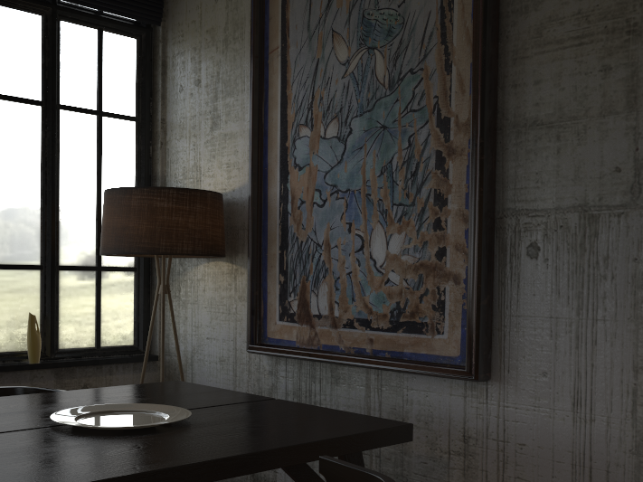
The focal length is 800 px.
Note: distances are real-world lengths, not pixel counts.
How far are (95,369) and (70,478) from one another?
318cm

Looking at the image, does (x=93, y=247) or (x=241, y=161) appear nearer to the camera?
(x=241, y=161)

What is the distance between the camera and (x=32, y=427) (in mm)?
2863

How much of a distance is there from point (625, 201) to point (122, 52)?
3631 millimetres

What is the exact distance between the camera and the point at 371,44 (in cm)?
419

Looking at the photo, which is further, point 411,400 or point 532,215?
point 411,400

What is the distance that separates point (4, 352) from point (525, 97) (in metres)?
3.41

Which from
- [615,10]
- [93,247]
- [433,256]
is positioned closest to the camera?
[615,10]

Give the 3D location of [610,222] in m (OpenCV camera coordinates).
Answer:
(1.17, -0.07, 3.27)

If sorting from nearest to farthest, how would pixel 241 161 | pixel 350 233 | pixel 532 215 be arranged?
pixel 532 215 < pixel 350 233 < pixel 241 161

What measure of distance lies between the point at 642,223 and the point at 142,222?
264cm

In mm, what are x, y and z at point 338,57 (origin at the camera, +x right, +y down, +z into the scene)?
(91, -974, 4357)

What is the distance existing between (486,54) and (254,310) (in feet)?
6.54

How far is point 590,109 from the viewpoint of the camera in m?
3.37

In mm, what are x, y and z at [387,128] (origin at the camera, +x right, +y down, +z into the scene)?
(331, -560, 4085)

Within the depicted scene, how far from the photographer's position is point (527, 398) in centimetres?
350

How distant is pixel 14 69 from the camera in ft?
16.5

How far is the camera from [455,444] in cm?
376

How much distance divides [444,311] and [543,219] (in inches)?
24.9

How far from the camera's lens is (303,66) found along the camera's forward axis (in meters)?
4.55

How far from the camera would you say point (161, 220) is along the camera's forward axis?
4.53 metres

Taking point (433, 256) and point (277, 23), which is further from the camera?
point (277, 23)

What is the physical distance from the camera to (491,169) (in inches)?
143
